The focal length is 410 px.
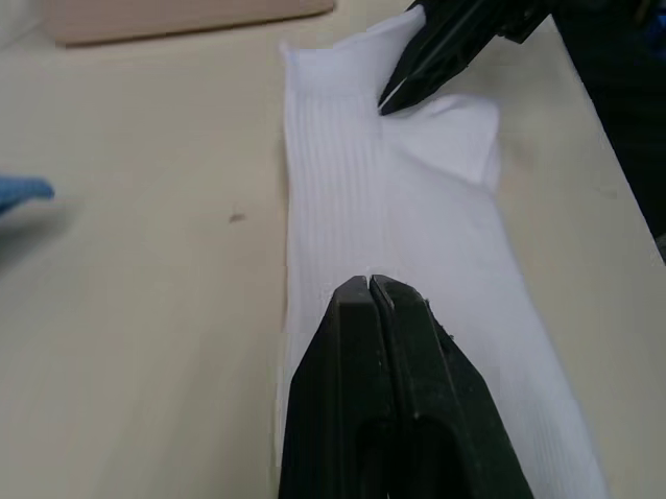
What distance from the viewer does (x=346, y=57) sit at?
0.170 m

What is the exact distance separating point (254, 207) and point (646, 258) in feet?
0.493

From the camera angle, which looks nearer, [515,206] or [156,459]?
[156,459]

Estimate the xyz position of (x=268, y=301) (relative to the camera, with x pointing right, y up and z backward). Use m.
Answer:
(-0.022, -0.018, -0.141)

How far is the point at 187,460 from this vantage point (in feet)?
0.361

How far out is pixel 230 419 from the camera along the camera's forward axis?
11.6 centimetres

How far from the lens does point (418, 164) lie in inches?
6.44

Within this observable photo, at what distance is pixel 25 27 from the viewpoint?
313 mm

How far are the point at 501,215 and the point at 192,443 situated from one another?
0.430 feet

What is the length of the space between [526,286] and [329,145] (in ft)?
0.292

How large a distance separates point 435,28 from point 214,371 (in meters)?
0.153

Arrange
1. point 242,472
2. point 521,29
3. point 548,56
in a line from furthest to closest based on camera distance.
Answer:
point 548,56 → point 521,29 → point 242,472

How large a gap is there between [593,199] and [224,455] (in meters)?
0.166

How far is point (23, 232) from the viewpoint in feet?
0.593

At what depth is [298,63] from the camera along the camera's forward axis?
17.0cm

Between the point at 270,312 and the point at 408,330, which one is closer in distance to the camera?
the point at 408,330

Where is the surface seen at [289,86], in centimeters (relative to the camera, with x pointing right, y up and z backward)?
(-1.8, 6.8, -17.1)

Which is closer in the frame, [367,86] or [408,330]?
[408,330]

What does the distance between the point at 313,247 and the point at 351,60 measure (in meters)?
0.085

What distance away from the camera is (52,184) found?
20.1 cm

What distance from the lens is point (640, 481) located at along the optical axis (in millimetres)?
96

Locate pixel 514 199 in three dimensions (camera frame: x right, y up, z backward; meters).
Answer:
(0.074, 0.020, -0.168)

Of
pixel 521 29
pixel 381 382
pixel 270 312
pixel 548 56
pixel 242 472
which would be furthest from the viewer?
pixel 548 56
